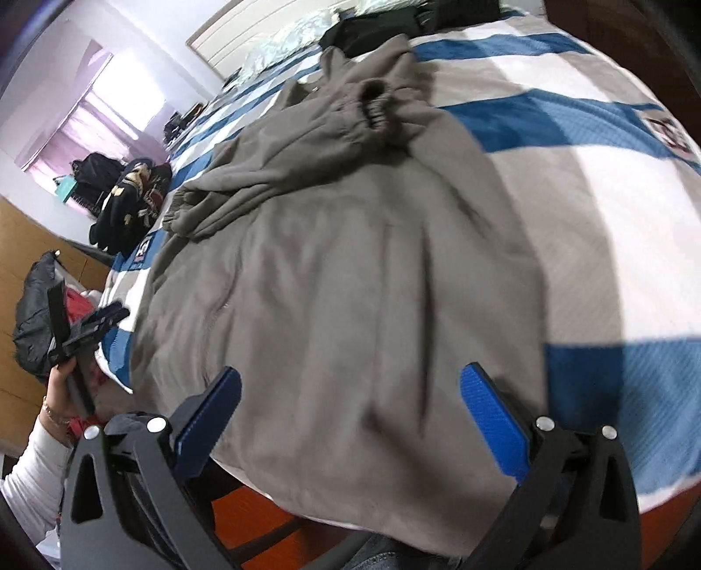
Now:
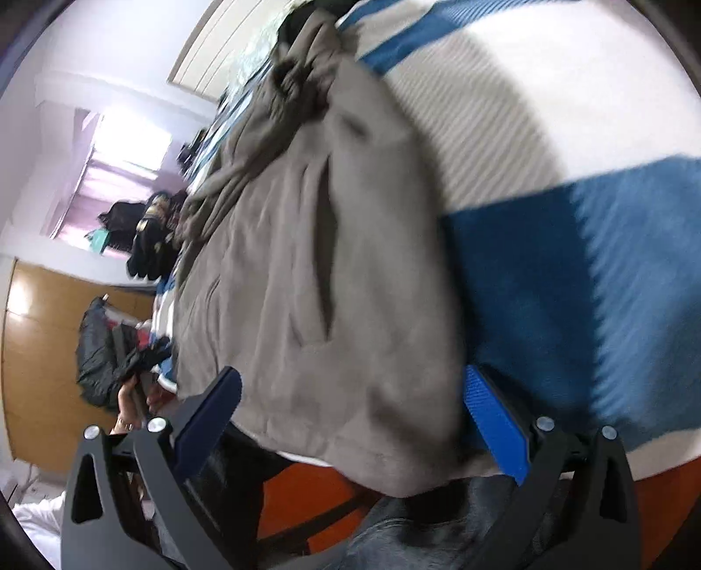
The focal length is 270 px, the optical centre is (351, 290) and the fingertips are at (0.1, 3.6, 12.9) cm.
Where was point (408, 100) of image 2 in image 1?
[517, 203]
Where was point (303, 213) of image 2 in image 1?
[393, 291]
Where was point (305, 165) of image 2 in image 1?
[385, 223]
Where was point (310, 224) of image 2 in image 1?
[412, 311]
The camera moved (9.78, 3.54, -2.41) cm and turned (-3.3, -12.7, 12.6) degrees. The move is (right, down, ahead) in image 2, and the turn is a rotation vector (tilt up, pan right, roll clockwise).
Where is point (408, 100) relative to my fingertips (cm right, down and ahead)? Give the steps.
In image 1: (517, 203)
Lens distortion: too large to triangulate
Depth ~ 16.0 cm
Right of the camera ~ 4.2 cm
Down from the camera ~ -14.0 cm
From the fingertips = (right, down, depth) - fingertips = (4.2, -14.0, 16.0) - (0.1, 3.6, 12.9) = (4.1, -17.6, 3.1) cm
Would the fingertips close on that exact spot? no
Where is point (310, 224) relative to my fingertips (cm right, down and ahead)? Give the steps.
In image 1: (412, 311)
Lens distortion: small
Corrected for the turn = (412, 311) rotated by (3.3, 12.7, -12.6) degrees = (480, 275)
Parallax in x = 480 - 310 = 170 px
Pixels from centre = 480 - 351 = 129 px
Depth = (focal length * move right - pixels from centre * move ahead) / parallax = (270 * 9.78 - 129 * (-2.41)) / 170 = (2640.6 - (-310.89)) / 170 = 2951.49 / 170 = 17.4 cm
Right of the camera ~ -2.7 cm
Down from the camera ~ -4.4 cm
From the fingertips = (right, down, depth) - fingertips = (-2.7, -4.4, 17.4) - (0.1, 3.6, 12.9) = (-2.8, -8.0, 4.5) cm
Would the fingertips close on that exact spot? no
